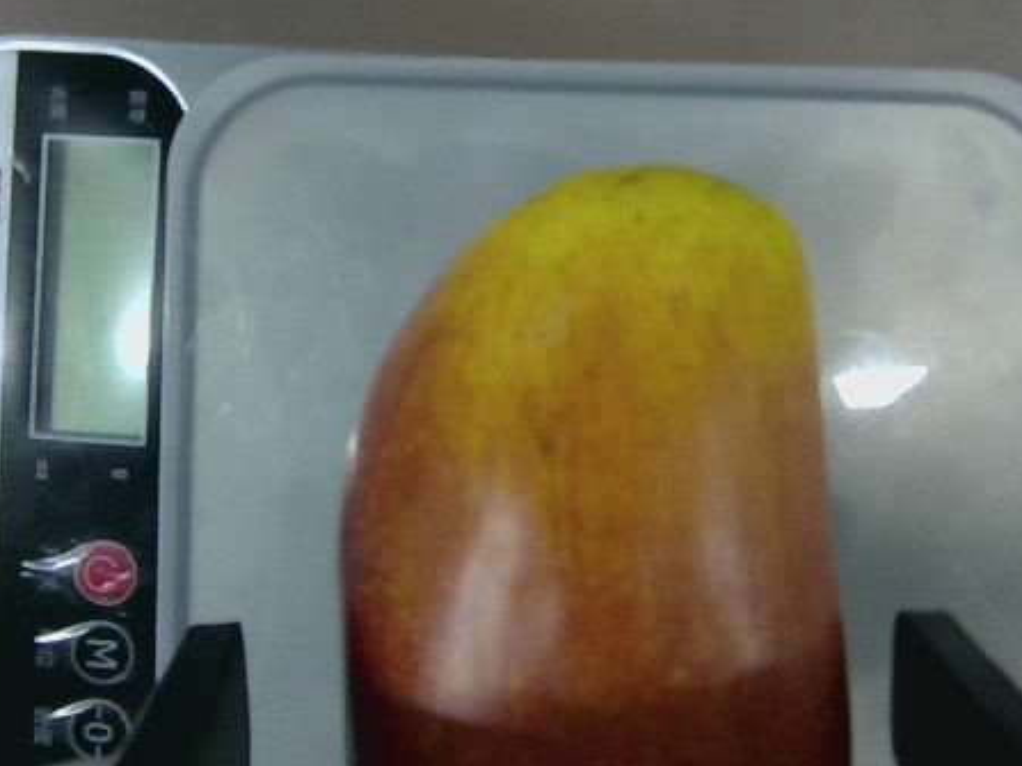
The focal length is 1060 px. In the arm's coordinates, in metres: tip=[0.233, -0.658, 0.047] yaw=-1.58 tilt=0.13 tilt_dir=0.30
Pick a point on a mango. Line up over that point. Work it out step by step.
Mango: pixel (602, 483)
Spot straight below the gripper: (561, 640)
Gap right in the image ≈ 0.005 m
Gap up in the image ≈ 0.032 m
Image right, in the arm's axes = (cos(yaw), sin(yaw)) = (cos(-1.58), sin(-1.58)) = (-0.009, -1.000)
Image up, in the arm's axes = (-sin(yaw), cos(yaw)) = (1.000, -0.009)
Move = gap right * image right + gap up * image up = 0.005 * (-0.009, -1.000) + 0.032 * (1.000, -0.009) = (0.032, -0.005) m
New position = tip + move = (0.233, -0.658) + (0.032, -0.005) = (0.265, -0.663) m
Length of the move = sqrt(0.032^2 + (-0.005)^2) = 0.032 m
Lined up before moving (within 0.02 m)? 0.032 >= 0.02, so no
